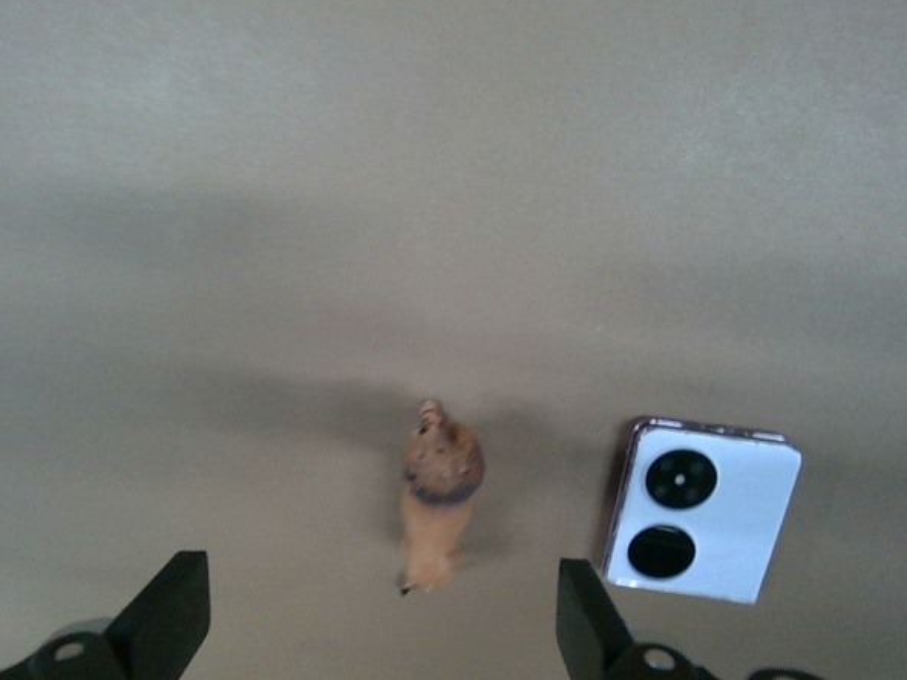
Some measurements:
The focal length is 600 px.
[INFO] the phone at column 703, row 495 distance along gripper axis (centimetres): 11.2
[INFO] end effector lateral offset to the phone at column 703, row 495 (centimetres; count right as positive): +14.2
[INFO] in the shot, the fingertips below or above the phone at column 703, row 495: below
